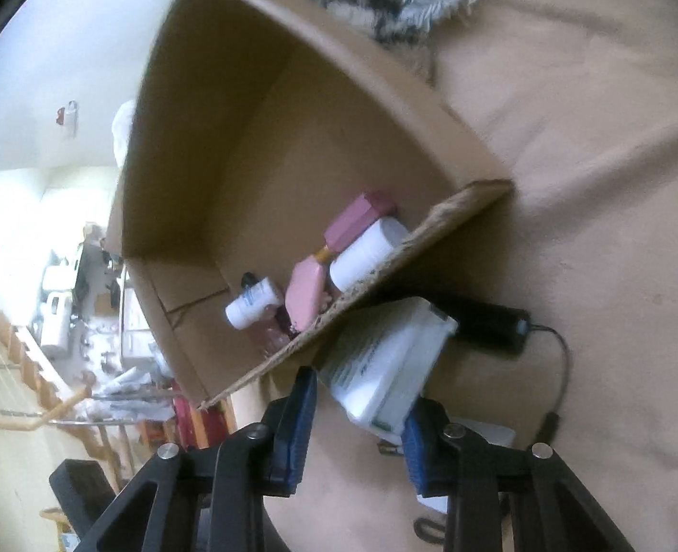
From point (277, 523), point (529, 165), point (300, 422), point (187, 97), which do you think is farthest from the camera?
point (277, 523)

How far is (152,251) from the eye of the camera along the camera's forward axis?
28.3 cm

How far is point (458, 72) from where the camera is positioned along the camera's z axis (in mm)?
131

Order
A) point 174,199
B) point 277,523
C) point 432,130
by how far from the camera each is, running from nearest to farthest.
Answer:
point 432,130, point 174,199, point 277,523

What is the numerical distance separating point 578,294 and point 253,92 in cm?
24.5

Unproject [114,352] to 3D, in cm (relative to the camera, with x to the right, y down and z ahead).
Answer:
(-218.1, 67.3, 216.4)

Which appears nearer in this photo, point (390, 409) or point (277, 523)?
point (390, 409)

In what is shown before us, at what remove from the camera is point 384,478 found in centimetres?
15.7

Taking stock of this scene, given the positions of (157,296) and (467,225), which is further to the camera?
(157,296)

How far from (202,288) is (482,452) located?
1.008 feet

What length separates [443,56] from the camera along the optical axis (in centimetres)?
13.8

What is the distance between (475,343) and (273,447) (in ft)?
0.316

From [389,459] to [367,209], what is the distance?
14.9cm

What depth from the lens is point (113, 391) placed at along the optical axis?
3.617 feet

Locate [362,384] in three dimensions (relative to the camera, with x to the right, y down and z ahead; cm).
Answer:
(0.7, 3.5, 9.0)

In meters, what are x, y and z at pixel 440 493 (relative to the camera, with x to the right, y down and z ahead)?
(0.025, 0.053, 0.055)

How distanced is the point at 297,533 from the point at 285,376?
8.01 inches

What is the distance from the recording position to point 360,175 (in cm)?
17.1

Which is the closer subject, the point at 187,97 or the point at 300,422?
the point at 300,422

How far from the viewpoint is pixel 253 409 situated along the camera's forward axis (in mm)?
325

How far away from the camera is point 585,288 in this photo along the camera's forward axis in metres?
0.084

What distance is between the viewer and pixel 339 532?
187 millimetres

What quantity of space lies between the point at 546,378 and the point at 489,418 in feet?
0.112
